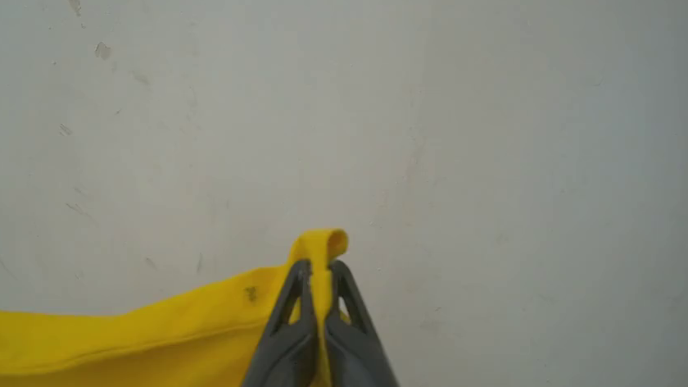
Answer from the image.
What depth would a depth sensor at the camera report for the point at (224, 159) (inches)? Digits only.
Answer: 17.7
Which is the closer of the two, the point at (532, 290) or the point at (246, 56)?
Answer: point at (246, 56)
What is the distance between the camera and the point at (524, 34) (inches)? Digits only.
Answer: 16.4
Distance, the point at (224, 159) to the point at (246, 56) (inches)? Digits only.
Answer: 4.4
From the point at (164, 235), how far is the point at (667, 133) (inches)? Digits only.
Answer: 22.5
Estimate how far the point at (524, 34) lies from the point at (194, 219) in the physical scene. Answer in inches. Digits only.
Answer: 16.0
